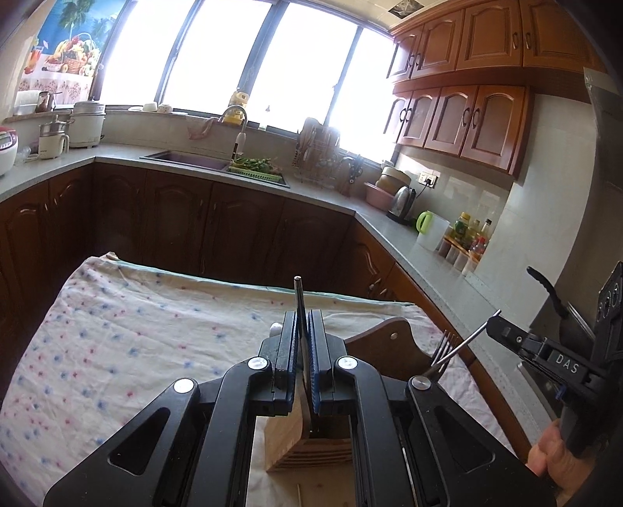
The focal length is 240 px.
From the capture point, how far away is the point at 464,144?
80.8cm

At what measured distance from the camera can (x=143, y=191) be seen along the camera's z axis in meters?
0.973

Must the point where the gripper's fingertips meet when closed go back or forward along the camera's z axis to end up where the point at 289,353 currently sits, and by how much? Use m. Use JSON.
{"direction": "back", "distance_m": 0.044}

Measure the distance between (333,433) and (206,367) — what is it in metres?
0.195

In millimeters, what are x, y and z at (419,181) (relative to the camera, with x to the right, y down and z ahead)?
(847, -526, 1494)

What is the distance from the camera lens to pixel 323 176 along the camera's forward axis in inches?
57.84

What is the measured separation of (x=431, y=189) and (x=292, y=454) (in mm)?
1628

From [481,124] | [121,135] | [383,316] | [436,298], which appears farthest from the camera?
[121,135]

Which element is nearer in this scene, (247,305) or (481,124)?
(247,305)

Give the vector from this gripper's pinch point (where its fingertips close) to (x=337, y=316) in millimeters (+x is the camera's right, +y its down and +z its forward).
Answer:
(74, 83, 325)

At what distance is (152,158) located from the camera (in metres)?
1.009

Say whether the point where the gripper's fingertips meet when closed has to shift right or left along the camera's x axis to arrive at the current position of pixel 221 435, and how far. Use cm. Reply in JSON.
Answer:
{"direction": "left", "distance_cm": 1.9}

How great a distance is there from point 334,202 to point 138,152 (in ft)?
3.825

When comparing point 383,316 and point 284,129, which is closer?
point 383,316

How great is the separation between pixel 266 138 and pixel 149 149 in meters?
0.787

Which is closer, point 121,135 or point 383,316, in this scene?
point 383,316

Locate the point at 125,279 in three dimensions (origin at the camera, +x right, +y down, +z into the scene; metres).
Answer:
(-0.308, 0.041, 0.344)

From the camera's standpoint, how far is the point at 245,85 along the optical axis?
139.3 centimetres

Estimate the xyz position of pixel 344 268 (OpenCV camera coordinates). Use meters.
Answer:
(0.222, 0.063, 1.181)

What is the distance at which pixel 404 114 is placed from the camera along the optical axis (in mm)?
1272

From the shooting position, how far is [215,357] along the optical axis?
0.290 meters

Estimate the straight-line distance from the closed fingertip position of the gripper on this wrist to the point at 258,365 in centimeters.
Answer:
5.8

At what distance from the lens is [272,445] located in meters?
0.175

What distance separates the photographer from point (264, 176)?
3.807ft

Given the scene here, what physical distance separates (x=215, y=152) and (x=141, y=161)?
60.0 centimetres

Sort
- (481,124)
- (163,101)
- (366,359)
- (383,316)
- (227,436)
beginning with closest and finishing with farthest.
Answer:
(227,436) → (366,359) → (383,316) → (481,124) → (163,101)

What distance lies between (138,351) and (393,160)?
2.079 m
